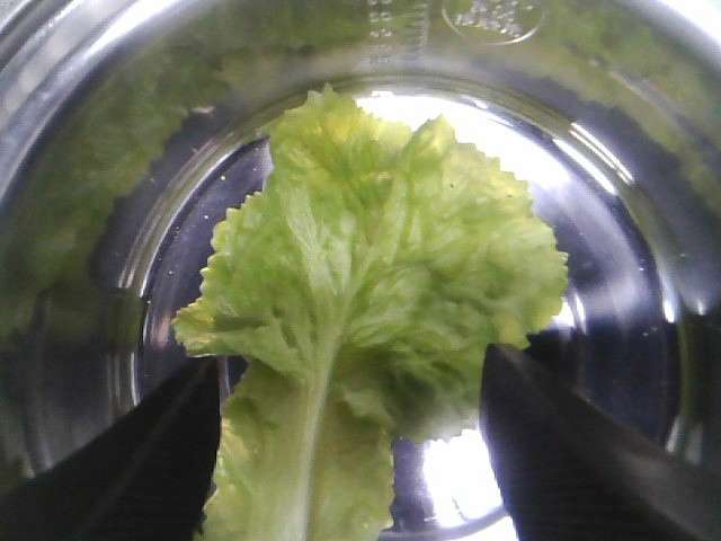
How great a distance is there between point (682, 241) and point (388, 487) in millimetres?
97

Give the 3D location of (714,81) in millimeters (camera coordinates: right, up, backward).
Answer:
(79, 36, -121)

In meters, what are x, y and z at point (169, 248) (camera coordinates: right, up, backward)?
(-0.064, -0.001, -0.202)

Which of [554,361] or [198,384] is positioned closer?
[198,384]

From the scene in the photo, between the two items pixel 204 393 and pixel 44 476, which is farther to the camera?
pixel 204 393

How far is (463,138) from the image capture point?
19.2 cm

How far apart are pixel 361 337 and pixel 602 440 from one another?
0.06 meters

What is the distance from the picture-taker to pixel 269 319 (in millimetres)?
133

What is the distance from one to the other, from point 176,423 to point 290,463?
4.1cm

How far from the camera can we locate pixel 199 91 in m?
0.15

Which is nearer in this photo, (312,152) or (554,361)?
(312,152)

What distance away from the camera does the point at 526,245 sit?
0.13 meters

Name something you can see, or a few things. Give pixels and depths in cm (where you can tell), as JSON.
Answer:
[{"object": "lettuce leaf", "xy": [372, 259], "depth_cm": 13.1}, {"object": "round stamp", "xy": [490, 17]}, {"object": "steel pot", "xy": [676, 169], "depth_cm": 13.7}]

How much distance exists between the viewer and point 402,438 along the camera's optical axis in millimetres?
145

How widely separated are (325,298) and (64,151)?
0.08 metres

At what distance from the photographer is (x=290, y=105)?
192 millimetres

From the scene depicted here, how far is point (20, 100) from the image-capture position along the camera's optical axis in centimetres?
13.8

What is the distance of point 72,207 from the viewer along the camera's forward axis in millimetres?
143
